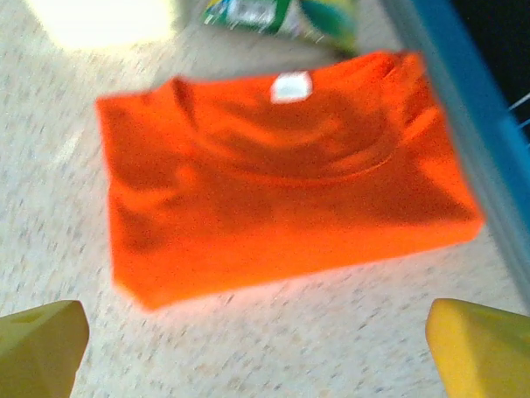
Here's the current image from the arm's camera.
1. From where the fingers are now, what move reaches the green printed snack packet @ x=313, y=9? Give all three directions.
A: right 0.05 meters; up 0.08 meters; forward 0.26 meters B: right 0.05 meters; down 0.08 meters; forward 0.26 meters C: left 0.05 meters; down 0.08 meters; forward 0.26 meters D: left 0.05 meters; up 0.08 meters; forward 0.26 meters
A
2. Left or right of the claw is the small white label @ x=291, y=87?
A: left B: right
B
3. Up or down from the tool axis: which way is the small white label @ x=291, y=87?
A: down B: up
B
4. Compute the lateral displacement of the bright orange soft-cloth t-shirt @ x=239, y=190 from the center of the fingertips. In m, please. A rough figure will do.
left 0.01 meters
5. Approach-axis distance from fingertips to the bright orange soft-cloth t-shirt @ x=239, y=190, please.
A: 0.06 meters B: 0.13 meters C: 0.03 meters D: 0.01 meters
B
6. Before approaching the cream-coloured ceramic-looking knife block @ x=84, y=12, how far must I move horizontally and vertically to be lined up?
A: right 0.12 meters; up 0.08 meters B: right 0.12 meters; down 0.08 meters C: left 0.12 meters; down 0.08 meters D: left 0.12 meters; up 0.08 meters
D
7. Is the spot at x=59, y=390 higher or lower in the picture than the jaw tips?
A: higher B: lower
B
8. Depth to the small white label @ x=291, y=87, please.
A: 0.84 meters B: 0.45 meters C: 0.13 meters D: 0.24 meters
D
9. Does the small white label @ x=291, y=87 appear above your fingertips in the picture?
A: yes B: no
A
